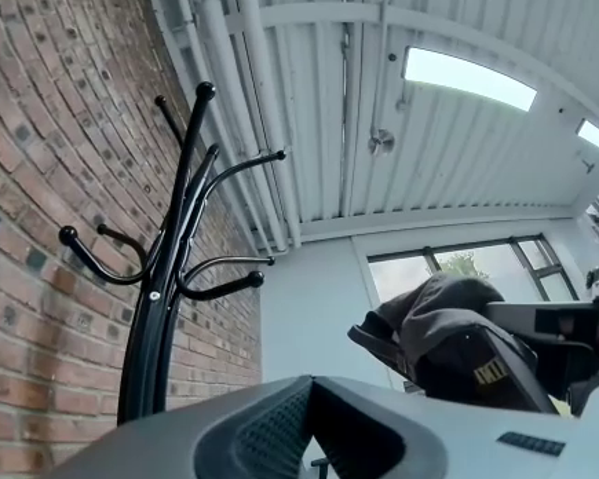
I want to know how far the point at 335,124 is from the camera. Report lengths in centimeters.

158.8

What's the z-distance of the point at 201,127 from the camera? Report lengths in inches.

44.8

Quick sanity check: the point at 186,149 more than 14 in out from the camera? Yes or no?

No.

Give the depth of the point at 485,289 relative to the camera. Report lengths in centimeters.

14.6

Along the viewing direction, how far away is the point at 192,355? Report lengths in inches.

27.2

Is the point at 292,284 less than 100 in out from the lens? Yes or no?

Yes.

